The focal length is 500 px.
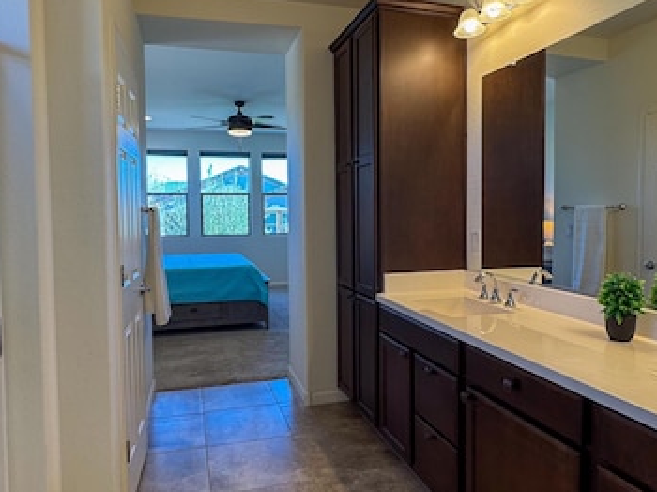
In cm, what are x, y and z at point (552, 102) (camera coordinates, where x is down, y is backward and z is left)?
(-65, -226, -102)

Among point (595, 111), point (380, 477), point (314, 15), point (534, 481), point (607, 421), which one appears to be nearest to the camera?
point (607, 421)

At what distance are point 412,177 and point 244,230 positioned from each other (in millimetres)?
6124

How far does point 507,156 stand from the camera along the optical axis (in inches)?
102

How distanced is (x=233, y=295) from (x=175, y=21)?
3.10m

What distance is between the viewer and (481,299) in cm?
262

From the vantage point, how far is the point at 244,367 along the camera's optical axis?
4.35 metres

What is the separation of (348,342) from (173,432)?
3.93 feet

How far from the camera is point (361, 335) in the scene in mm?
3051

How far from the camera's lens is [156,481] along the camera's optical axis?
100.0 inches

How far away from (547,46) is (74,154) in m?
1.99

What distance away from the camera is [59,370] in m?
1.79

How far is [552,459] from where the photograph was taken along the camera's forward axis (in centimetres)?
147

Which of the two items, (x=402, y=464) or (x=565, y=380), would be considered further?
(x=402, y=464)

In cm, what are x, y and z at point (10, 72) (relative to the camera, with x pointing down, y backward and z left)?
(-55, -158, 100)

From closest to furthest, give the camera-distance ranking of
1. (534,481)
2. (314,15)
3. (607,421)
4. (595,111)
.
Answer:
(607,421), (534,481), (595,111), (314,15)

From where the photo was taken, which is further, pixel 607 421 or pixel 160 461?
pixel 160 461

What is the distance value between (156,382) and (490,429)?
9.62 ft

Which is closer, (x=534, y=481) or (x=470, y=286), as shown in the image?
(x=534, y=481)

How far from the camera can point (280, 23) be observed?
3.28m

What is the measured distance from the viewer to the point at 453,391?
2029mm

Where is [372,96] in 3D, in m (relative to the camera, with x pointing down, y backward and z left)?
(-0.81, -2.72, -0.24)

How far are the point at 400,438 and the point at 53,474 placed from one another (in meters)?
1.54
